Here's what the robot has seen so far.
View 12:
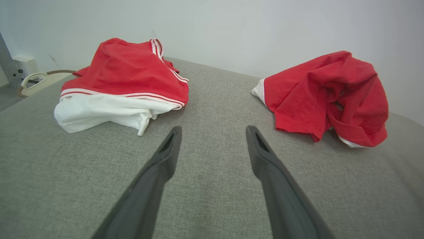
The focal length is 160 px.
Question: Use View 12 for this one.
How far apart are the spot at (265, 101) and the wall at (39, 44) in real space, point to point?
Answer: 35.0 inches

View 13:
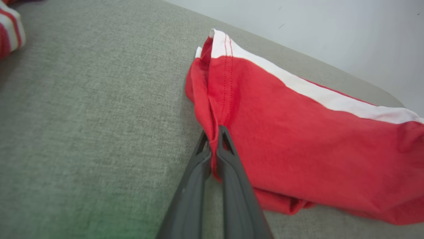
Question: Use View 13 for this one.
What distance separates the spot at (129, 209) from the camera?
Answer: 3.2 inches

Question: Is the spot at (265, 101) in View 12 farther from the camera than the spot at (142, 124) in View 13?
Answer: yes

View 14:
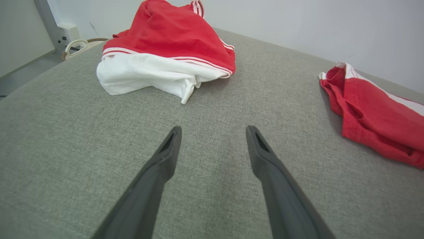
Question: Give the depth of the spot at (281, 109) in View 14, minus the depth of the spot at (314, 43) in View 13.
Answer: -12.3 inches

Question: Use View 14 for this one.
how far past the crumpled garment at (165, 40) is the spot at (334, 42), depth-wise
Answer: 12.4 inches

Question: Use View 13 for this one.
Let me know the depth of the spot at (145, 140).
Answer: 4.1 inches

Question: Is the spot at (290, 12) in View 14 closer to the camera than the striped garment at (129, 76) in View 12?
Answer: no

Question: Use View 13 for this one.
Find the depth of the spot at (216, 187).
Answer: 4.0 inches

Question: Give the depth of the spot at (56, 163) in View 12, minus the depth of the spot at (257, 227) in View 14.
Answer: 1.5 inches

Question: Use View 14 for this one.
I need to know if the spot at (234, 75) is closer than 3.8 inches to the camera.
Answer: no

